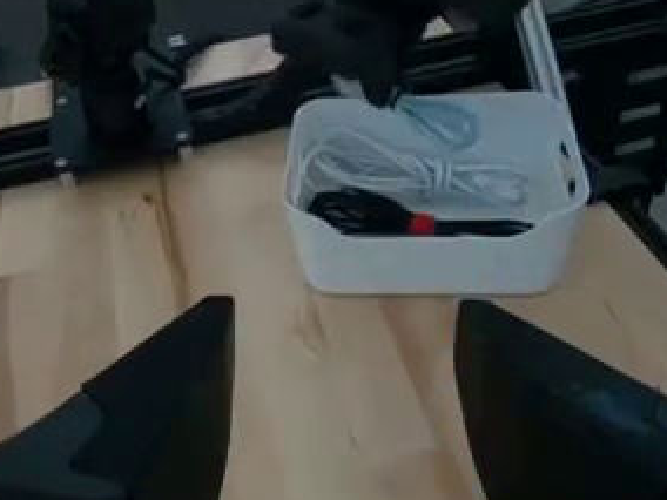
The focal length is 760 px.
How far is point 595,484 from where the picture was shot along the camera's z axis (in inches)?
2.85

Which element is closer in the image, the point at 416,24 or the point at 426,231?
the point at 416,24

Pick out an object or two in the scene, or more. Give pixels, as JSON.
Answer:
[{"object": "red band", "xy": [419, 221]}]

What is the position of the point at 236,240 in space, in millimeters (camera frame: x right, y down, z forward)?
(-78, -8, 598)

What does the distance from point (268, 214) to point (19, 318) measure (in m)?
0.206

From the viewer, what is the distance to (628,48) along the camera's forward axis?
753 mm

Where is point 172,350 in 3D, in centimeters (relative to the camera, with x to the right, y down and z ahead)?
(-1.8, 1.1, 8.5)

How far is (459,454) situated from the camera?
1.481 ft

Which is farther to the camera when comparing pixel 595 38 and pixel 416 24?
pixel 595 38

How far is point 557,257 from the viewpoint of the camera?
1.688 ft

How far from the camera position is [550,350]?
8.9cm

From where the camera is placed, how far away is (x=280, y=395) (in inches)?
19.22

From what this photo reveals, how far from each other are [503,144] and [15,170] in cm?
42.4

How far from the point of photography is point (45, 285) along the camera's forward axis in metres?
0.573

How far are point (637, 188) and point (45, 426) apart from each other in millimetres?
602

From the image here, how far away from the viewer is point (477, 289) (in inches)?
21.09

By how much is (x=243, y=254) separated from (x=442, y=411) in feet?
0.658

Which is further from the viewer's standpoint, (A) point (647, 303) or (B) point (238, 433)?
(A) point (647, 303)
